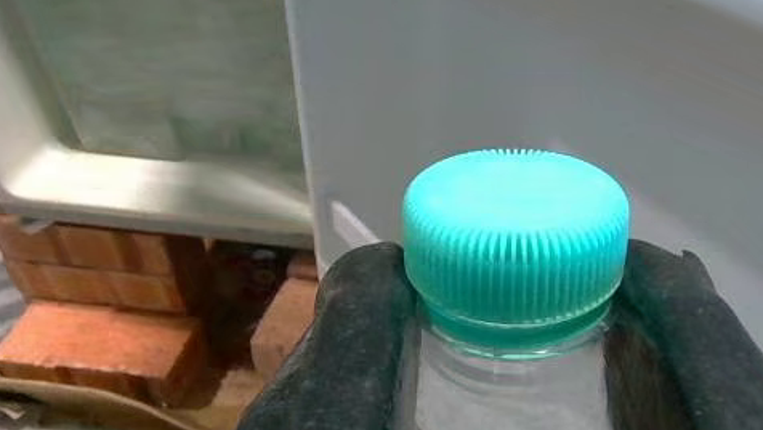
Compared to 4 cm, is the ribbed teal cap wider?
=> no
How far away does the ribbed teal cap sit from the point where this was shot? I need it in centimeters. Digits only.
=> 7.3
